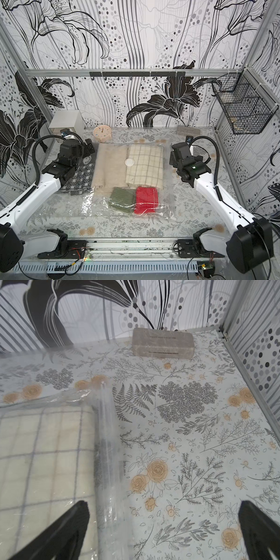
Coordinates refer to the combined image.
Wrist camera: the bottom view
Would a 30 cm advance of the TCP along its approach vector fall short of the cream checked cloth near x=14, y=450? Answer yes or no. No.
